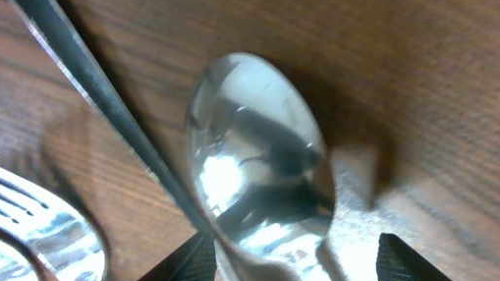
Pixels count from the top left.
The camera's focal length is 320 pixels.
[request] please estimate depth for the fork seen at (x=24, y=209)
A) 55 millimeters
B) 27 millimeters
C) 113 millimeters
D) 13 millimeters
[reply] C
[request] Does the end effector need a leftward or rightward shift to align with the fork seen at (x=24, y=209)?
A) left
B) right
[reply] A
